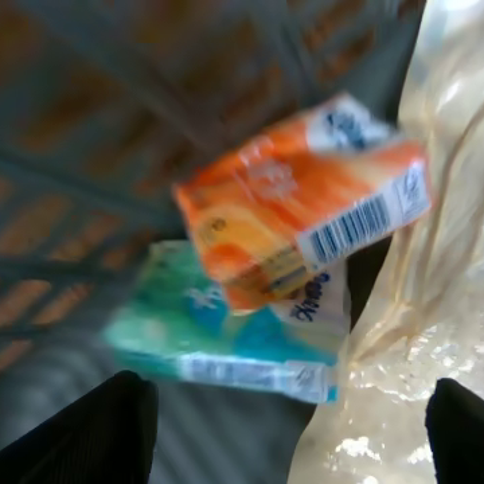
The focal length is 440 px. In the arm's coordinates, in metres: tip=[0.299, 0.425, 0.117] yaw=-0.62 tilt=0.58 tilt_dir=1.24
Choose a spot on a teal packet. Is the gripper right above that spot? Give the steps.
Teal packet: pixel (266, 350)
Going straight down, the gripper lands at: (306, 368)
Gap right in the image: about -0.011 m
Gap up in the image: about 0.005 m
Image right, in the arm's axes = (cos(yaw), sin(yaw)) = (cos(-0.62), sin(-0.62)) = (0.814, -0.581)
Image up, in the arm's axes = (-sin(yaw), cos(yaw)) = (0.581, 0.814)
Move = gap right * image right + gap up * image up = -0.011 * (0.814, -0.581) + 0.005 * (0.581, 0.814) = (-0.006, 0.010) m
Target = tip + move = (0.299, 0.425) + (-0.006, 0.010) = (0.293, 0.435) m
Length of the move = sqrt((-0.006)^2 + 0.010^2) = 0.012 m
Lined up (within 0.02 m)? 0.012 < 0.02, so yes
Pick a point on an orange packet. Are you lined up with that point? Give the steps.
Orange packet: pixel (317, 187)
Going straight down, the gripper lands at: (306, 368)
Gap right in the image: about 0.005 m
Gap up in the image: about 0.054 m
Image right, in the arm's axes = (cos(yaw), sin(yaw)) = (cos(-0.62), sin(-0.62)) = (0.814, -0.581)
Image up, in the arm's axes = (-sin(yaw), cos(yaw)) = (0.581, 0.814)
Move = gap right * image right + gap up * image up = 0.005 * (0.814, -0.581) + 0.054 * (0.581, 0.814) = (0.035, 0.041) m
Target = tip + move = (0.299, 0.425) + (0.035, 0.041) = (0.334, 0.466) m
Length of the move = sqrt(0.035^2 + 0.041^2) = 0.054 m
Lined up (within 0.02 m)? 0.054 >= 0.02, so no
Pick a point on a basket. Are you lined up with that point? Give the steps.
Basket: pixel (46, 105)
Going straight down, the gripper lands at: (306, 368)
Gap right in the image: about -0.050 m
Gap up in the image: about 0.063 m
Image right, in the arm's axes = (cos(yaw), sin(yaw)) = (cos(-0.62), sin(-0.62)) = (0.814, -0.581)
Image up, in the arm's axes = (-sin(yaw), cos(yaw)) = (0.581, 0.814)
Move = gap right * image right + gap up * image up = -0.050 * (0.814, -0.581) + 0.063 * (0.581, 0.814) = (-0.004, 0.080) m
Target = tip + move = (0.299, 0.425) + (-0.004, 0.080) = (0.295, 0.505) m
Length of the move = sqrt((-0.004)^2 + 0.080^2) = 0.080 m
Lined up (within 0.02 m)? 0.080 >= 0.02, so no
